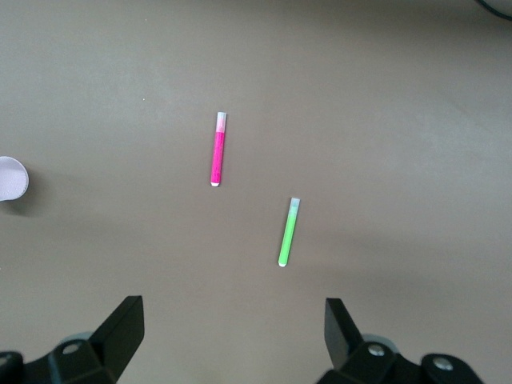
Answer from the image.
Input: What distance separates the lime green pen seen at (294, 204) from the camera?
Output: 57.5 cm.
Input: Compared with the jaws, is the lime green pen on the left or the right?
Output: Right.
